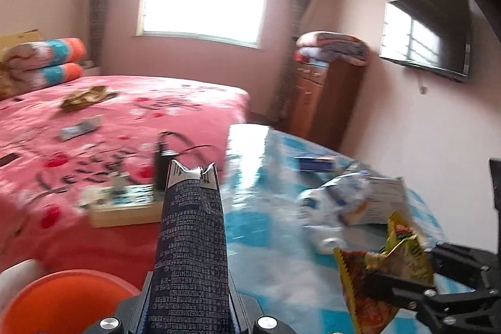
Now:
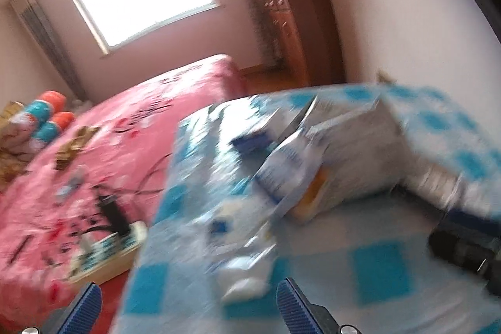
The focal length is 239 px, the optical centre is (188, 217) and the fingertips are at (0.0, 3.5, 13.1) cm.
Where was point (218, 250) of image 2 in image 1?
[309, 218]
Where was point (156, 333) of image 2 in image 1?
[268, 261]
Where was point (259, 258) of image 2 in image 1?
[338, 230]
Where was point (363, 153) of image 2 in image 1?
[386, 201]
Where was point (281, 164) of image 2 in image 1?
[346, 185]
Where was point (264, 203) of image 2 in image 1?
[333, 203]
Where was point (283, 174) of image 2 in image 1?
[347, 191]
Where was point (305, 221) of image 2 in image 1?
[350, 224]
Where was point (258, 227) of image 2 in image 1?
[331, 214]
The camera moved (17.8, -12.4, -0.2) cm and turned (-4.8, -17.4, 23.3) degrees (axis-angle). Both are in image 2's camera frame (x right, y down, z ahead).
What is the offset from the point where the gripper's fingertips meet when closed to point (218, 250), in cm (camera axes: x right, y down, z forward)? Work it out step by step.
Same point in image 1: (309, 218)
Lens distortion: too large to triangulate
Depth by eye ≈ 21.3 cm
Right of the camera = (x - centre x) * depth / focal length = (218 - 188) * 21.3 / 239 = 2.7 cm
Down from the camera = (y - centre y) * depth / focal length = (250 - 217) * 21.3 / 239 = 2.9 cm
From the fingertips = (right, down, depth) - fingertips = (2.7, 2.9, 21.3) - (0.0, 3.5, 13.1) = (2.7, -0.6, 8.2) cm
Between the fingers? no
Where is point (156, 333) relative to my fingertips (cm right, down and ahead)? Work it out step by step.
Same point in image 1: (268, 261)
Lens distortion: significant, but it mostly cancels in the depth
With the camera's turn undone = (268, 261) rotated by (4.8, 17.4, -23.3) degrees = (368, 190)
Parallax in x = 368 - 156 = 212 px
Pixels from centre = 368 - 188 = 180 px
Depth = (focal length * move right - pixels from centre * move ahead) / parallax = (239 * 17.8 - 180 * (-0.2)) / 212 = (4254.2 - (-36)) / 212 = 4290.2 / 212 = 20.2 cm
Right of the camera ≈ -3.0 cm
Down from the camera ≈ 10.7 cm
From the fingertips = (right, down, depth) - fingertips = (-3.0, 10.7, 20.2) - (0.0, 3.5, 13.1) = (-3.0, 7.2, 7.1) cm
Between the fingers? no
